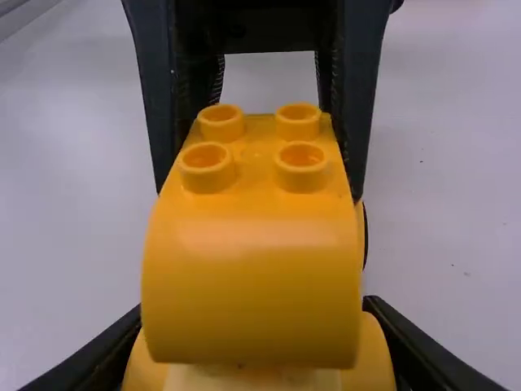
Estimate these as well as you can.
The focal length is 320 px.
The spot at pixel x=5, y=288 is 0 mm above the tabletop.
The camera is 101 mm above the tabletop.
